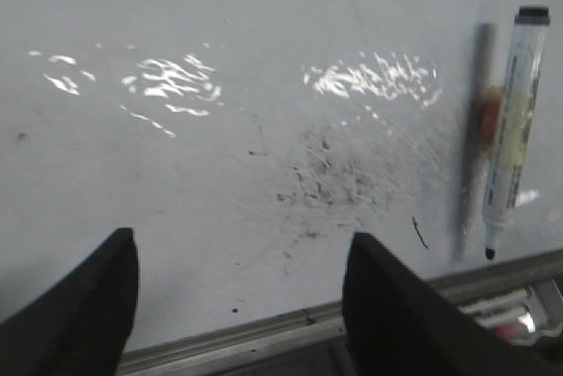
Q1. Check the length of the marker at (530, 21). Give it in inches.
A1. 5.6 inches

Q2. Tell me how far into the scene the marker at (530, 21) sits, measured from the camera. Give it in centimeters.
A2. 24.3 centimeters

